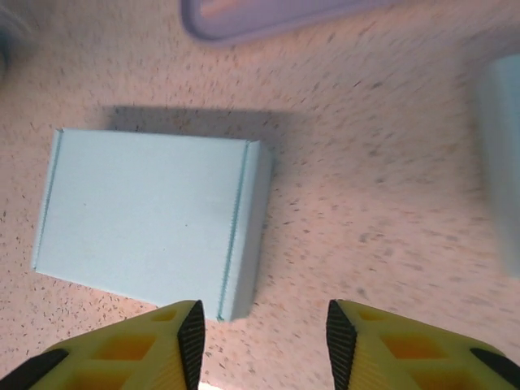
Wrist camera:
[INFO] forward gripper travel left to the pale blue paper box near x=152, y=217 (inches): 3.9
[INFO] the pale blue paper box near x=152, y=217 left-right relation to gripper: left
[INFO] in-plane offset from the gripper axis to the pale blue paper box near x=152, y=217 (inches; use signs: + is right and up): (-2.7, -0.9)
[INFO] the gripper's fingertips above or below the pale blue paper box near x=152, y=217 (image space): below
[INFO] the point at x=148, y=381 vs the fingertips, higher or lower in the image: lower
